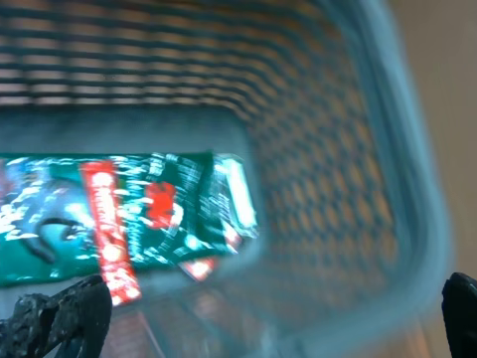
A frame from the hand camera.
the green packet forward offset from the gripper tips along the gripper's pointing direction (cm):
20
side offset from the gripper to the green packet (cm):
25 left
